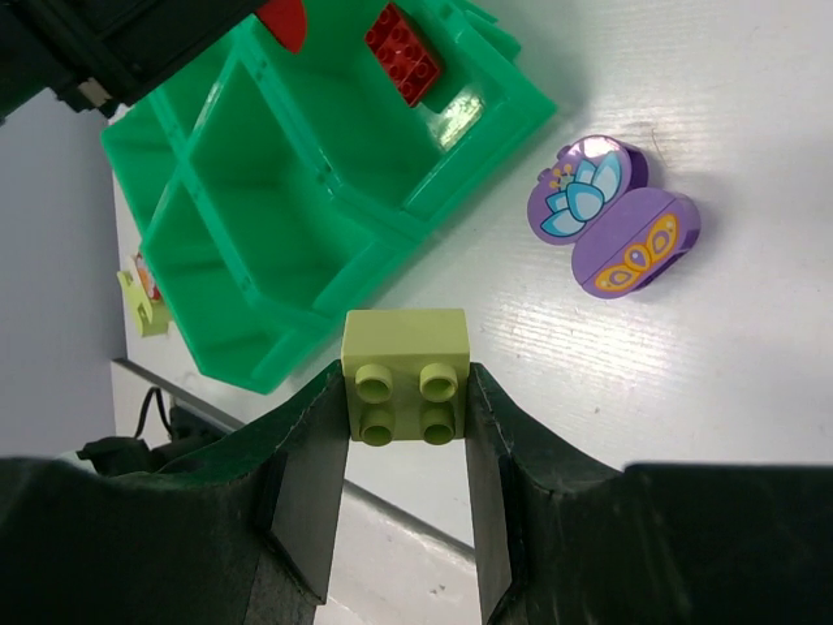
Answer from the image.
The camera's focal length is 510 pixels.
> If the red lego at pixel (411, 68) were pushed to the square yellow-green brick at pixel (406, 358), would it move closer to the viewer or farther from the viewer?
Closer
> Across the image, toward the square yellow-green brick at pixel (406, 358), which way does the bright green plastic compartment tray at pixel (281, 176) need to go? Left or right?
Right
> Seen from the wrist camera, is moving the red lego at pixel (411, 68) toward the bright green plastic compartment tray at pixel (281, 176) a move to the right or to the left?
Left
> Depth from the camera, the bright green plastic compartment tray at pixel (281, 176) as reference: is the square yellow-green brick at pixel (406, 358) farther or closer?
Closer
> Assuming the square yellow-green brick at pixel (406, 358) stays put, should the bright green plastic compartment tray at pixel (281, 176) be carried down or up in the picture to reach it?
Down
